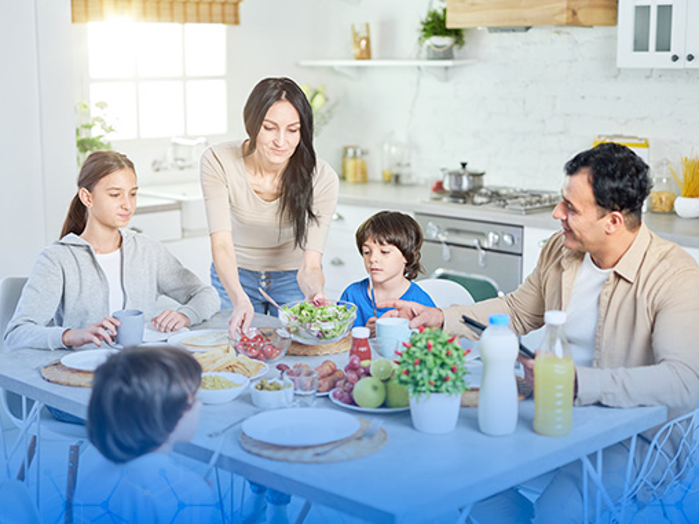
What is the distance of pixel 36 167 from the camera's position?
3.95 meters

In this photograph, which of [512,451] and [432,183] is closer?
[512,451]

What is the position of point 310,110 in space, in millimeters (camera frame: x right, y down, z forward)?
(-113, -434, 2991)

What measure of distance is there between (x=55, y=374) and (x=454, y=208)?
8.23 feet

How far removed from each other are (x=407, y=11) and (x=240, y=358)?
10.9ft

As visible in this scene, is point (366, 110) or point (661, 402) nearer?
point (661, 402)

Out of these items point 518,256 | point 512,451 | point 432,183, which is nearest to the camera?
point 512,451

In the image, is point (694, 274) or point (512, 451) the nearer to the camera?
point (512, 451)

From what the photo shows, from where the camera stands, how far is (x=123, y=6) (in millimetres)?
4747

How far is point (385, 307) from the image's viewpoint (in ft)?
9.18

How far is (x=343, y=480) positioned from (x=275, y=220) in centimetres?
152

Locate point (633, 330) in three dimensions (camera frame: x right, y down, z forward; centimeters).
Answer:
(63, 15, 230)

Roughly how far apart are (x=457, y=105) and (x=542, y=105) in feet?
1.64

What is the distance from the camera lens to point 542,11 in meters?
4.30

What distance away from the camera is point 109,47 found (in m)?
4.98

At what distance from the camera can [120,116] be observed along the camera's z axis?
5036 millimetres

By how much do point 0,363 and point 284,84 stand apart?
1.07 m

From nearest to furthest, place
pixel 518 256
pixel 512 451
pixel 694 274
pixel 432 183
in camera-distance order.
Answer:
pixel 512 451 < pixel 694 274 < pixel 518 256 < pixel 432 183

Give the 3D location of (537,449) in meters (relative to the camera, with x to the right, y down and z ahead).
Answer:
(0.33, 0.33, 1.85)

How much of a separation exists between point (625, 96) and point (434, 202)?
95cm

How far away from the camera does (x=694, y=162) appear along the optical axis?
4.26 m

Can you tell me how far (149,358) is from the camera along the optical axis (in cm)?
172

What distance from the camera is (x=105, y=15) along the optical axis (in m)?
4.69
